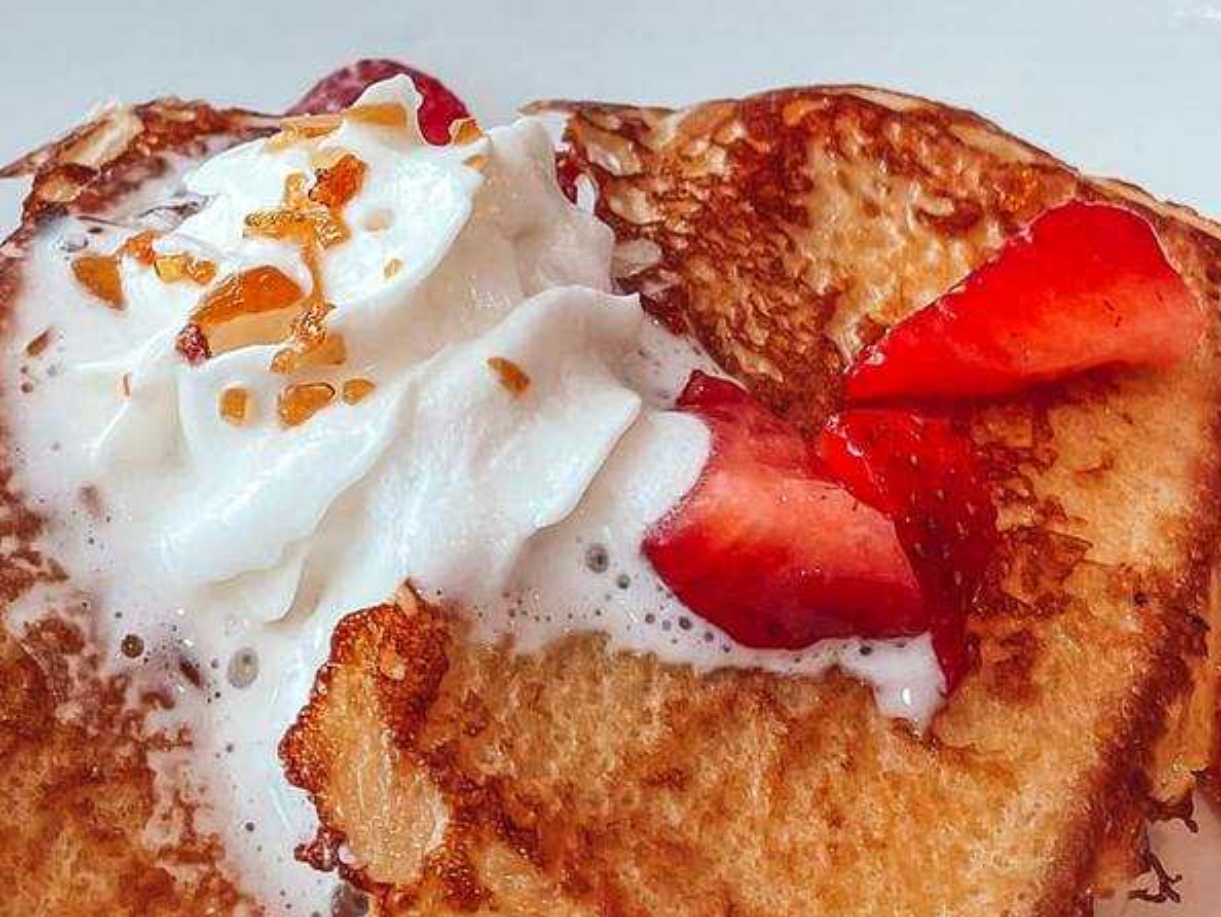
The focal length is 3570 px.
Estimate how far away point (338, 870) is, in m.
0.32
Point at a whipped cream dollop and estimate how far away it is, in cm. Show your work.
Pixel: (356, 432)
Opposite edges: (21, 399), (930, 648)
Size in the image = sqrt((930 - 21)**2 + (648 - 399)**2) = 942 px
True size ~ 8.9 cm
Distance from the camera = focal length * true size / size in the image = 3570 * 8.9 / 942 = 33.7 cm
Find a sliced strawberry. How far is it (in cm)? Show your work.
Pixel: (1041, 313)
Opposite edges: (843, 385), (1176, 268)
Size in the image = sqrt((1176 - 843)**2 + (385 - 268)**2) = 353 px
True size ~ 3.6 cm
Distance from the camera = focal length * true size / size in the image = 3570 * 3.6 / 353 = 36.4 cm
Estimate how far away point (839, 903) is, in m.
0.33
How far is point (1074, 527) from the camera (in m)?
0.35
